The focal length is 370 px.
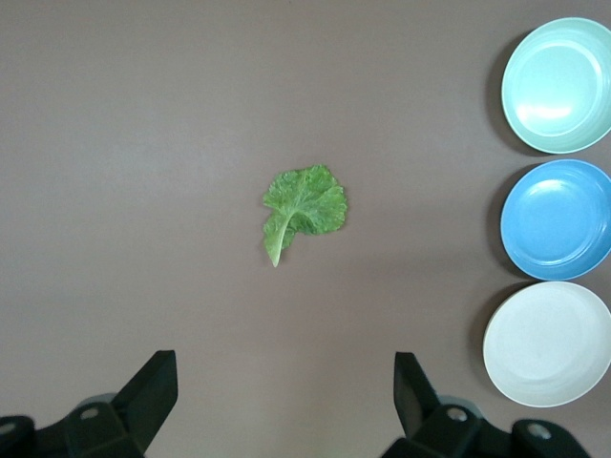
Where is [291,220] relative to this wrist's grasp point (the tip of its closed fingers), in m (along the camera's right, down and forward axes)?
(-0.017, -0.082, 0.430)

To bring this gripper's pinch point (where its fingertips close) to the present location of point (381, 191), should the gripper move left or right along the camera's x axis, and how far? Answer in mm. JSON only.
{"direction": "right", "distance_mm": 129}

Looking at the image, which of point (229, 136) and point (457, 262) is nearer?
point (229, 136)

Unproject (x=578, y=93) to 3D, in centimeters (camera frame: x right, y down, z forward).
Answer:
(42.6, -22.2, 58.0)

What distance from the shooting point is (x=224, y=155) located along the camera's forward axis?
0.589 meters

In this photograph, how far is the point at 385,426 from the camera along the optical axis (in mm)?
666

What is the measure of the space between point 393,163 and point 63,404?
0.705 m

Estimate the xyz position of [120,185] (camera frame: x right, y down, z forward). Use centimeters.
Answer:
(-30.2, -7.7, 59.2)

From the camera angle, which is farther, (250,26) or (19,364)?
(19,364)

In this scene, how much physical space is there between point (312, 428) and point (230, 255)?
0.348 m

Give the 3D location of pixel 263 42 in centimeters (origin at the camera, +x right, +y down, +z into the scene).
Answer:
(-6.8, -29.3, 56.6)

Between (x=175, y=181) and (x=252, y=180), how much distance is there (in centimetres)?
12.4

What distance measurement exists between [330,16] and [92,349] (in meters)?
0.674

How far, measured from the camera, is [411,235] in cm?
61.5

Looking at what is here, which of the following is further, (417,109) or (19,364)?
(19,364)

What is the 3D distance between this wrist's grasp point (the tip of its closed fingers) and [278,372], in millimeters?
517

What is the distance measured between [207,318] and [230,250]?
12.5 cm

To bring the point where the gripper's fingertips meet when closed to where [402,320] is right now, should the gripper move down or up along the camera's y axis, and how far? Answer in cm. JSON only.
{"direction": "down", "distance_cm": 8.8}

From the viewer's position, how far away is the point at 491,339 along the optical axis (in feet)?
2.066

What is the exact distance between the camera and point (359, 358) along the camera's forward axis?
0.645 metres

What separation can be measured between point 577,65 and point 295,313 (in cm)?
59.8

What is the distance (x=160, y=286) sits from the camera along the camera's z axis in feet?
2.029

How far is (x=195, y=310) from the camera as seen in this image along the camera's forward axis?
2.053 feet

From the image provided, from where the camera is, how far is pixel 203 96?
57.5 cm

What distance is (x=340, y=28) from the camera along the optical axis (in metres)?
0.565
